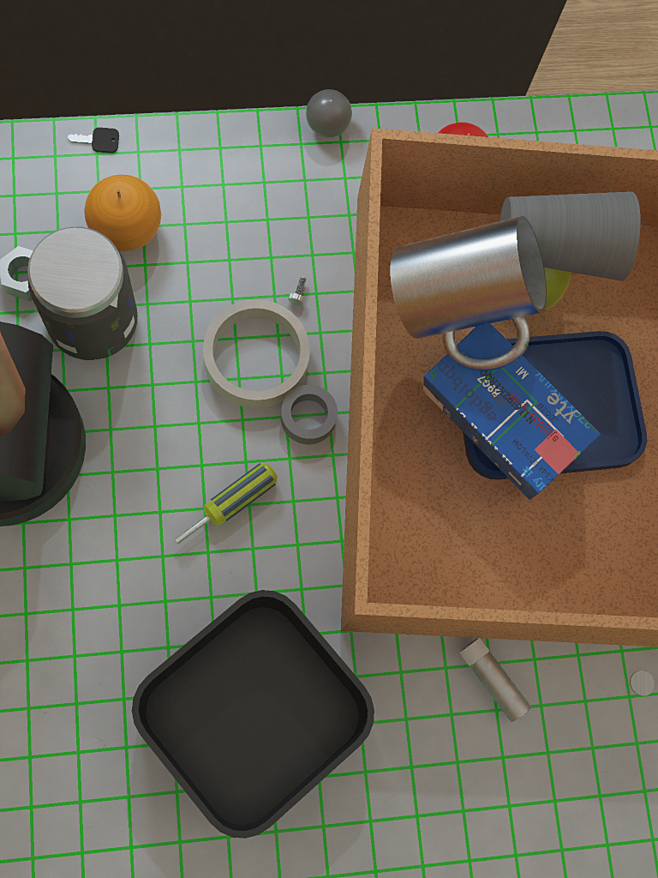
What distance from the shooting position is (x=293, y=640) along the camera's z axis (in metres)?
0.924

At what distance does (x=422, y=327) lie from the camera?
88.3 cm

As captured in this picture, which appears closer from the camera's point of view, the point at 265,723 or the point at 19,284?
the point at 265,723

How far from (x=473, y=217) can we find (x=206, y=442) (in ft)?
1.072

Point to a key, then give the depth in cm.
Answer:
[99, 140], 103.3 cm

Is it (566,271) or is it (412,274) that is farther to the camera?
(566,271)

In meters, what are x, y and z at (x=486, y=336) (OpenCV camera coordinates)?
(0.127, -0.083, 0.907)

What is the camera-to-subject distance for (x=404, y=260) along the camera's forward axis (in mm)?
874

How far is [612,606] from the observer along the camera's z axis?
3.124 feet

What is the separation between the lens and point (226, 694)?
0.909 meters

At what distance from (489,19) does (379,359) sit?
2.477ft

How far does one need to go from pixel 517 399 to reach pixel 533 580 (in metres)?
0.163

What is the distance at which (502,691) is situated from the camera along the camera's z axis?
0.909 metres

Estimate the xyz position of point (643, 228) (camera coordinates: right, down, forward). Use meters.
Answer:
(0.295, -0.198, 1.051)

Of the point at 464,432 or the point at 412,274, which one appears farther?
the point at 464,432

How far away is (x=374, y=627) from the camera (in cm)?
89.4

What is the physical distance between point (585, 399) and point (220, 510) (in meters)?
0.339

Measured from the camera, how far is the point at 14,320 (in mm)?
983
